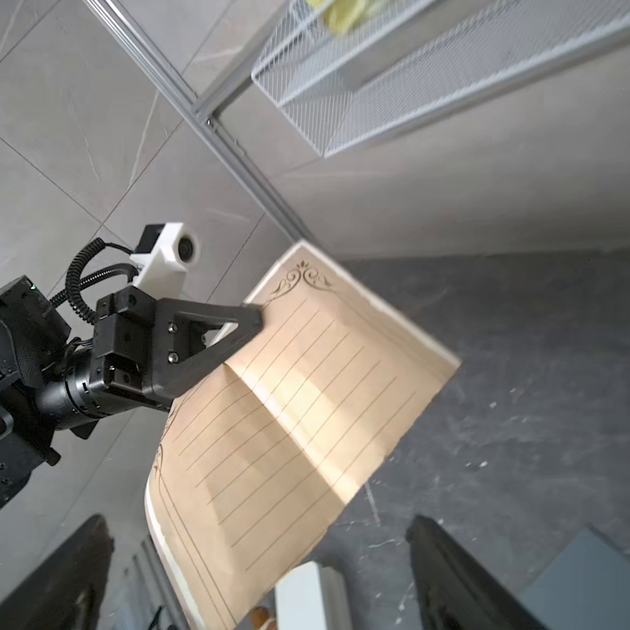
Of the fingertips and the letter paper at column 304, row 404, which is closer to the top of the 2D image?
the letter paper at column 304, row 404
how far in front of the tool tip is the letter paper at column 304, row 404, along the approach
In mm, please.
116
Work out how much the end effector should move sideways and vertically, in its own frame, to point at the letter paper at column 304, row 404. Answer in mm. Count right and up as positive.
(22, -52)
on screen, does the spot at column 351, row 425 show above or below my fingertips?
above
